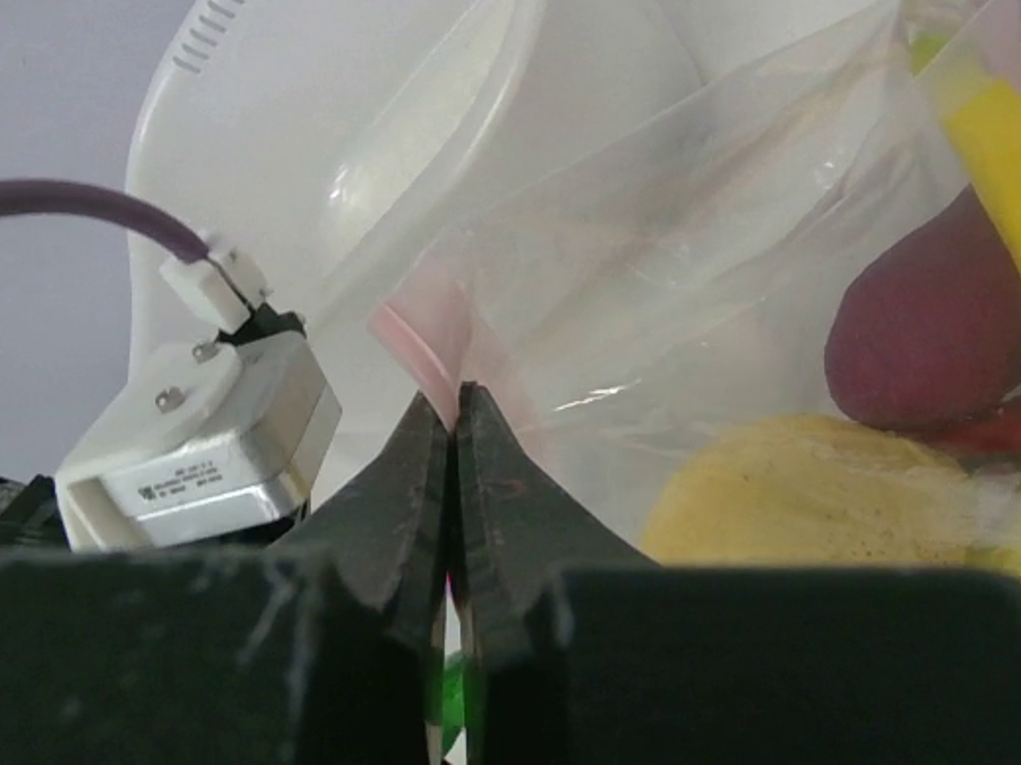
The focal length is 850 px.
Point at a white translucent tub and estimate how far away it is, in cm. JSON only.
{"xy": [416, 77], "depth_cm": 52.5}
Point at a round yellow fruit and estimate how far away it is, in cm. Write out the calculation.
Pixel: (807, 492)
Edge pixels: (663, 489), (972, 489)
Size in pixels = 972 - 663 = 309 px
Physical size ≈ 7.6 cm
Distance = focal length × physical size / size in pixels = 850 × 7.6 / 309 = 20.9 cm
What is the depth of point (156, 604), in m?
0.032
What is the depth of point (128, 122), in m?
0.768
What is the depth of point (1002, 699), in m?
0.030
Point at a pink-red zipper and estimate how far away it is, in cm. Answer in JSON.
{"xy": [421, 337], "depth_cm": 13.7}
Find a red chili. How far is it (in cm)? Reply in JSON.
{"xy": [1002, 431], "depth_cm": 20.8}
